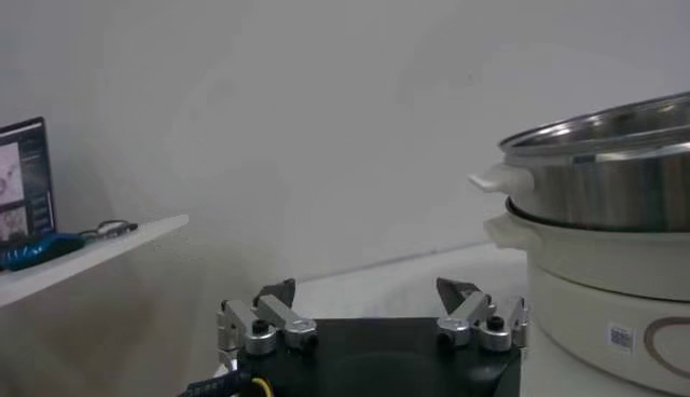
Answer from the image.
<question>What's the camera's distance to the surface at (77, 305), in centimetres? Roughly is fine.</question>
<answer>82 cm</answer>
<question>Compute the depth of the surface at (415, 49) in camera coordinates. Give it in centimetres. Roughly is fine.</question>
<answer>65 cm</answer>
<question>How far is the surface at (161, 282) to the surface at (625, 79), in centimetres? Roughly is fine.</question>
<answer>101 cm</answer>
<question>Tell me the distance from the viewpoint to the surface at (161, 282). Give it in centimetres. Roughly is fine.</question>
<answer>79 cm</answer>
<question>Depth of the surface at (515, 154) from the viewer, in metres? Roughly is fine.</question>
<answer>0.34 m</answer>
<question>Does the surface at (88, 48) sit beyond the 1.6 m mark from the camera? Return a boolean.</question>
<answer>false</answer>
